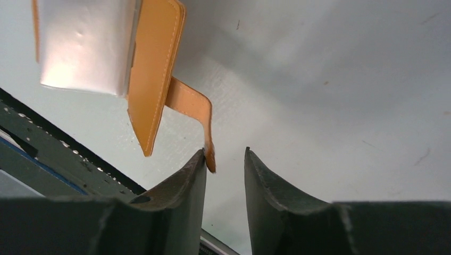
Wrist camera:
On a centred gripper, which side is a bumper pad against the orange-tan bifold card holder @ column 108, row 41 least needed, right or left? right
Which border of the frame, left or right, lies nearest the grey credit card @ column 86, row 26? left
Were the photo reflected across its horizontal midline, where would the grey credit card @ column 86, row 26 end up, right or left? left
